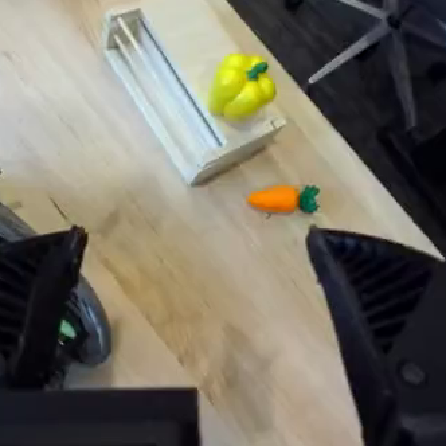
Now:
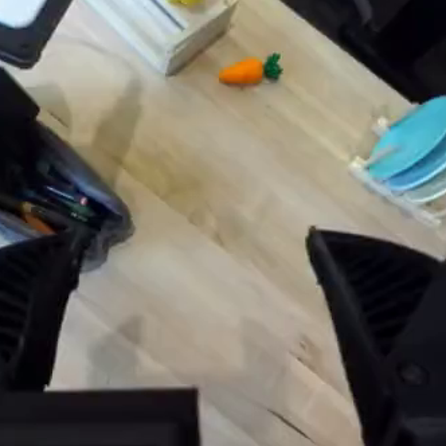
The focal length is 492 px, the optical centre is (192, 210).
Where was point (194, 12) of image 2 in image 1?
[235, 128]
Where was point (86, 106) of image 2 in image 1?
[95, 202]
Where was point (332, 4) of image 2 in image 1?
[378, 103]
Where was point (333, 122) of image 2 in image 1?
hidden
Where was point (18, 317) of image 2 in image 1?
on the gripper
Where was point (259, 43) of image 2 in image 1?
[299, 168]
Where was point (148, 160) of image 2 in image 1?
[149, 278]
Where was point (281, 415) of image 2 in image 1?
out of view
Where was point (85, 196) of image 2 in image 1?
hidden
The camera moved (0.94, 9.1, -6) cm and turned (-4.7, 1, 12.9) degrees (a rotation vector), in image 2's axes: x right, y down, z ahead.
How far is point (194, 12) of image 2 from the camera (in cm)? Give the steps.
Match in image 1: (235, 128)
Lens distortion: small
Without the rotation = (235, 128) rotated by (4.7, -1, -12.9) degrees = (203, 80)
Shift in y = 80 - 12 = 68 px
Pixels from centre = 80 - 210 = -130 px
Depth = (focal length · move down - pixels from centre · move ahead) / shift = (492 · 9.1 - (-130) · (-6)) / 68 = (4477.2 - 780) / 68 = 3697.2 / 68 = 54.4 cm
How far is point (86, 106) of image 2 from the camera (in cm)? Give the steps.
Match in image 1: (95, 202)
Lens distortion: small
Without the rotation = (95, 202) rotated by (4.7, -1, -12.9) degrees = (82, 185)
Shift in y = 185 - 106 = 79 px
Pixels from centre = 185 - 210 = -25 px
Depth = (focal length · move down - pixels from centre · move ahead) / shift = (492 · 9.1 - (-25) · (-6)) / 79 = (4477.2 - 150) / 79 = 4327.2 / 79 = 54.8 cm
